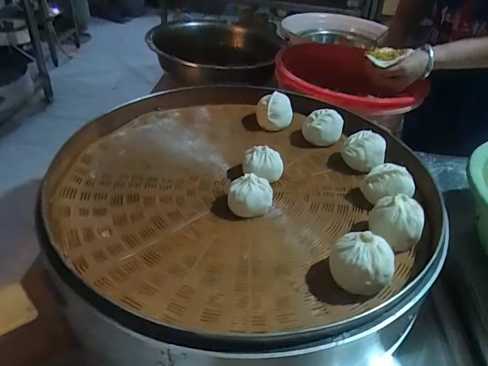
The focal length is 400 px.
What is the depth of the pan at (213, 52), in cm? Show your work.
Endpoints: (146, 44), (282, 44)
Actual size: about 35.3 cm
Apparent size = 282 - 146 = 136 px
Distance from the camera = focal length * actual size / apparent size = 400 * 35.3 / 136 = 103.8 cm
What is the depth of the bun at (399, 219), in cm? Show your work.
Endpoints: (376, 202), (420, 239)
Actual size: about 6.8 cm
Apparent size = sqrt((420 - 376)^2 + (239 - 202)^2) = 57 px
Distance from the camera = focal length * actual size / apparent size = 400 * 6.8 / 57 = 47.7 cm
